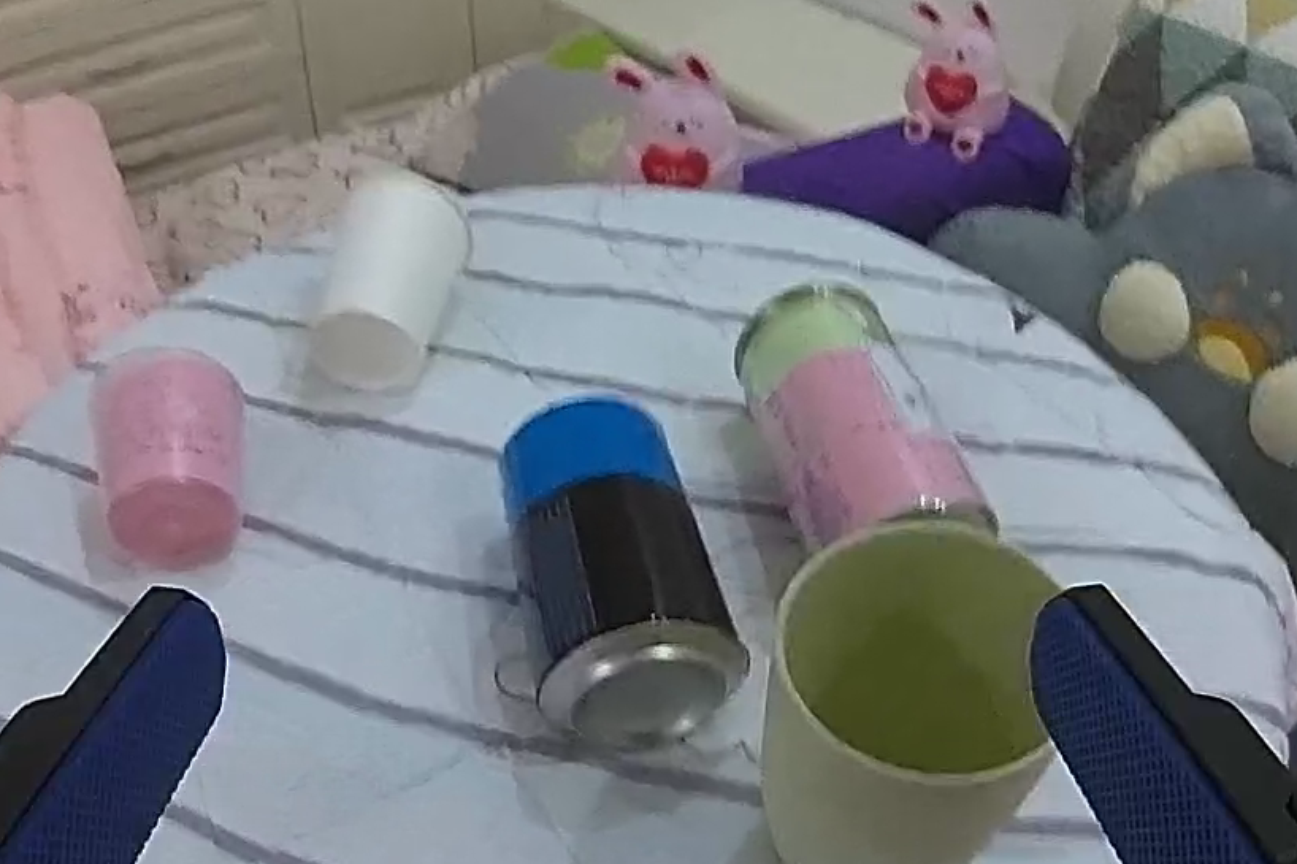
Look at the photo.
Measuring each object's horizontal distance from the right edge of the image, which is closer, the white paper cup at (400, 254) or the grey plush toy? -> the grey plush toy
If a vertical crop line were drawn between the grey plush toy and the white paper cup, which side, left or right, should you keep to retain the white paper cup? -> left
